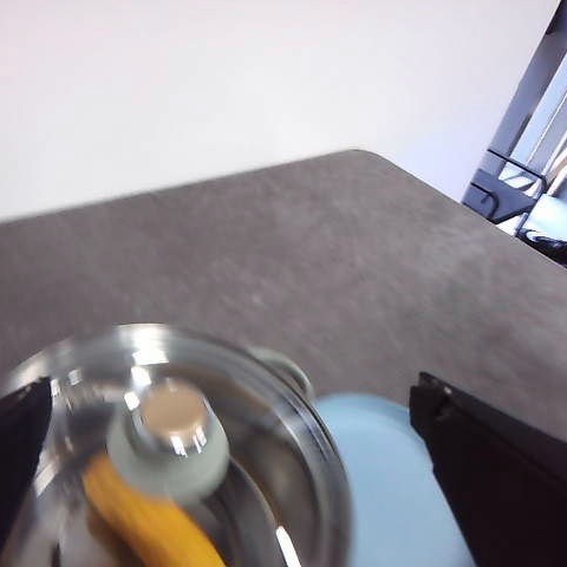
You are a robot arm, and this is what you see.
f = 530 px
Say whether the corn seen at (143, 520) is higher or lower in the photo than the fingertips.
lower
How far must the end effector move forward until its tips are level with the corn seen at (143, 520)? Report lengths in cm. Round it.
approx. 17 centimeters
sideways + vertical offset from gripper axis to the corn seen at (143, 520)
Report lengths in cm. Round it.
left by 6 centimeters; down by 21 centimeters
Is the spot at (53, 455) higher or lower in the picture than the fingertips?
lower
